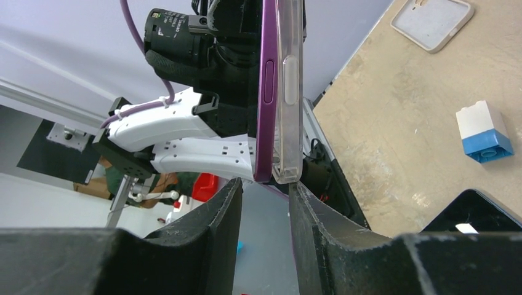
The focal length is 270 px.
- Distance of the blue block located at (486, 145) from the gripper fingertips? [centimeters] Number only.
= 26.6
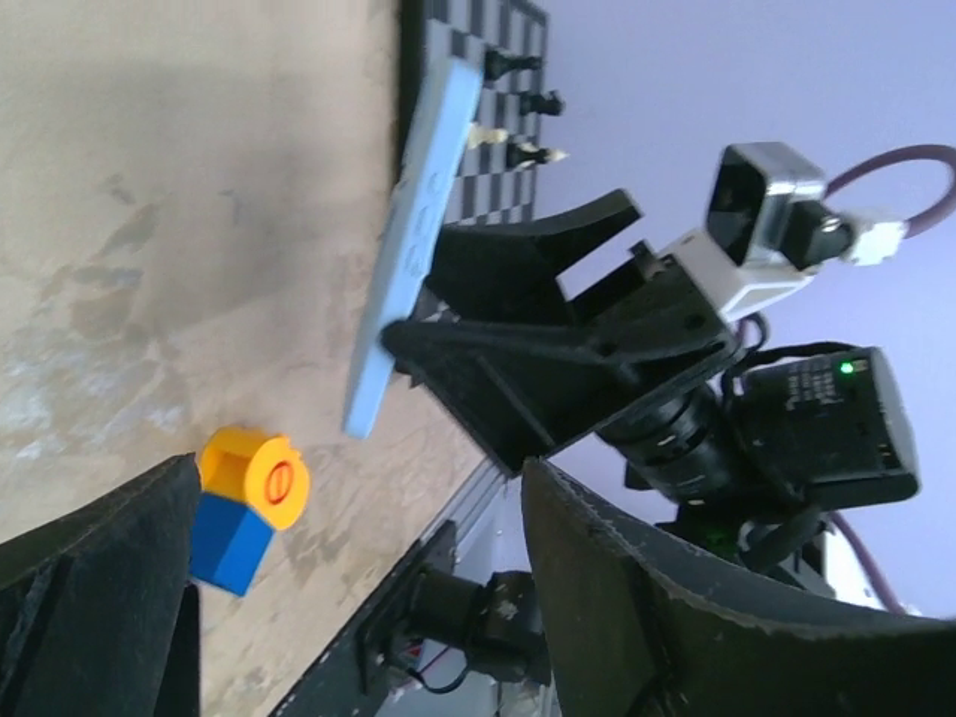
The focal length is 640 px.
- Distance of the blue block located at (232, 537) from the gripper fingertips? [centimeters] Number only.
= 19.0
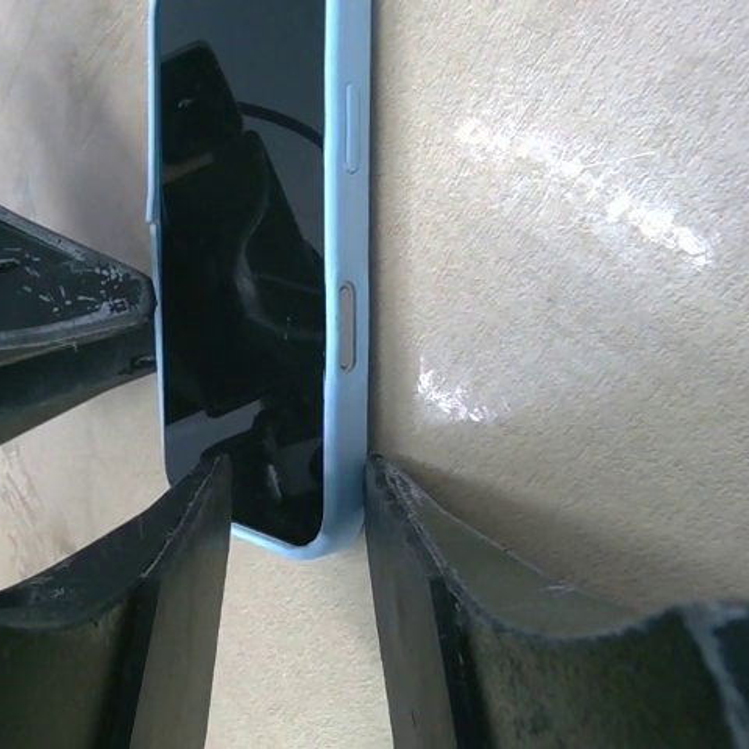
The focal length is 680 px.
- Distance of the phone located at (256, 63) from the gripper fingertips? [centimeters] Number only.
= 10.0
